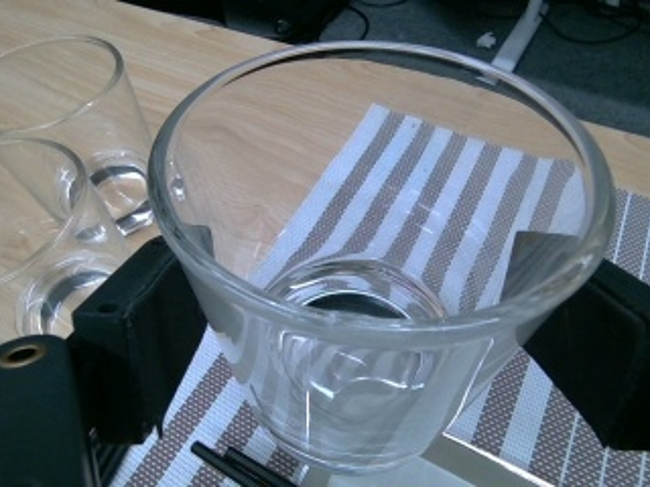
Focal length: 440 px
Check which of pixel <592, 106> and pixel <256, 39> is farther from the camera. Pixel <592, 106>
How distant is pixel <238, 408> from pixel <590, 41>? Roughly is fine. 6 ft
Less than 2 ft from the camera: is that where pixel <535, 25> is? No
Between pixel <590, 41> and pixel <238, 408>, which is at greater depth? Pixel <590, 41>
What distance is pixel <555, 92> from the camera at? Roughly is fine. 4 ft
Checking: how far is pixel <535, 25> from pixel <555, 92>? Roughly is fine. 1 ft
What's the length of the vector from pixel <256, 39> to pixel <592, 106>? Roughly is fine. 4 ft
